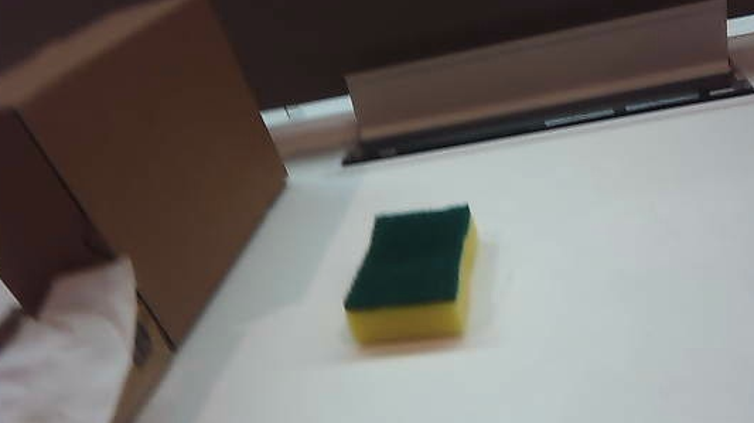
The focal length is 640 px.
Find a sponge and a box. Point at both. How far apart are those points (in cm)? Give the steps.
Sponge: pixel (410, 286), depth ≈ 38.7 cm
Box: pixel (125, 140), depth ≈ 41.3 cm
Offset across the image ≈ 20.6 cm
Depth offset = 41.3 - 38.7 = 2.6 cm
Total distance = sqrt(offset across the image^2 + depth offset^2) = sqrt(20.6^2 + 2.6^2) = 20.8 cm
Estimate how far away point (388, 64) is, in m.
0.685
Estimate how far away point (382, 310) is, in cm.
37.8
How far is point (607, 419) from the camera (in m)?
0.308
